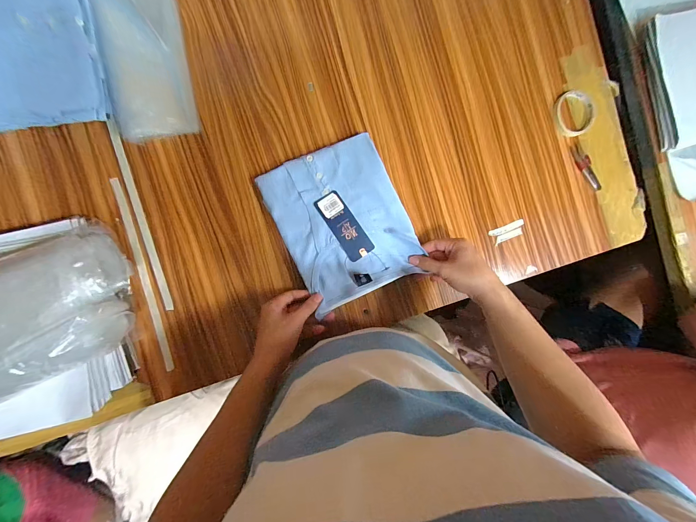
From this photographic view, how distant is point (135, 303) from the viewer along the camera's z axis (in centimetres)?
46.5

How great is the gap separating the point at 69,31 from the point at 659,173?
42.11 inches

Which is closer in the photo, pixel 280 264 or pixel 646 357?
pixel 280 264

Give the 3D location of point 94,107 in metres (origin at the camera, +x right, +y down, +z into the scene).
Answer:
(-0.376, -0.227, 0.441)

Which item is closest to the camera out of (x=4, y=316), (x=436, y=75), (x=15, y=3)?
(x=4, y=316)

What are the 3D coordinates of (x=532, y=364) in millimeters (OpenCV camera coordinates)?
(238, 134, 382)

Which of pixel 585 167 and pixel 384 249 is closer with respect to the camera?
pixel 384 249

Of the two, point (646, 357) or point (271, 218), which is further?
point (646, 357)

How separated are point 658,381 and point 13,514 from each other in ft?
5.384

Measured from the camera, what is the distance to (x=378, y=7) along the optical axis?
20.95 inches

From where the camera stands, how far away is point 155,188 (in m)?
0.478

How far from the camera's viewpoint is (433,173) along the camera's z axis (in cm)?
55.1

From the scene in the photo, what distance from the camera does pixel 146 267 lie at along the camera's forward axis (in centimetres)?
47.2

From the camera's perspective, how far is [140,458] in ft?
2.094

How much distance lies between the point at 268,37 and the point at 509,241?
567mm

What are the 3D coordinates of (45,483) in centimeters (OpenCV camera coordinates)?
(-93.6, 68.7, 91.9)

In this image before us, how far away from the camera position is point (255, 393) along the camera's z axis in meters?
0.386

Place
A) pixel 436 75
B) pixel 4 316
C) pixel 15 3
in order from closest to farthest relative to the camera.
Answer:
pixel 4 316
pixel 15 3
pixel 436 75

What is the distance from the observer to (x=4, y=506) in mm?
834

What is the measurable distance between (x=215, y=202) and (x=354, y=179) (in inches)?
9.22

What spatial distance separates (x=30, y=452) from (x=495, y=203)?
4.759ft

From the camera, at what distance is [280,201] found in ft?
1.607

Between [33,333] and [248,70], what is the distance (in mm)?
476
